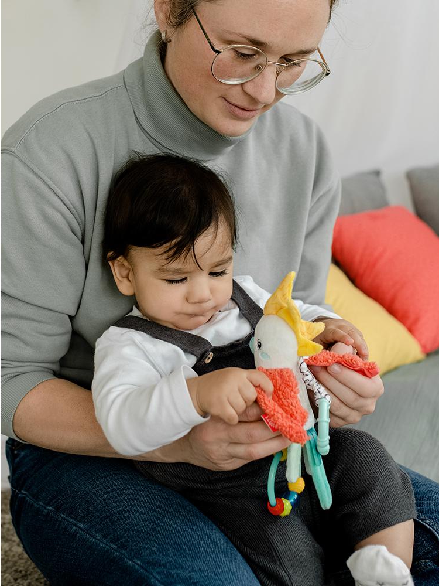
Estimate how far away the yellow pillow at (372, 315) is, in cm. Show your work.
Opposite edges: (330, 264), (407, 364)
Real size ≈ 33.3 cm
Size in the image = √((407 − 330)² + (364 − 264)²) = 126 px
Focal length ≈ 780 px
Distance = focal length × real size / size in the image = 780 × 33.3 / 126 = 206.1 cm
